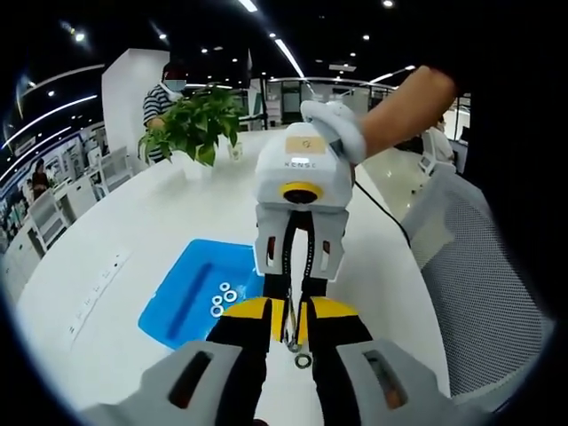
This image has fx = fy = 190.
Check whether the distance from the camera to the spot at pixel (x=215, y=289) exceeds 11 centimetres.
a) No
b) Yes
b)
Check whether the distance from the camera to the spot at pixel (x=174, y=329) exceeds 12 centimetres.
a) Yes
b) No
a)
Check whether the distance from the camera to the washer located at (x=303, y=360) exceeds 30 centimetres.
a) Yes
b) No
b)
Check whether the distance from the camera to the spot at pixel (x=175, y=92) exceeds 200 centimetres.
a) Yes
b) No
b)
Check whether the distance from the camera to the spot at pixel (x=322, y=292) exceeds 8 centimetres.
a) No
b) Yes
b)
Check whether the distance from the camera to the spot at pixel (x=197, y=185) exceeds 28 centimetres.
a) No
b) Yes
b)
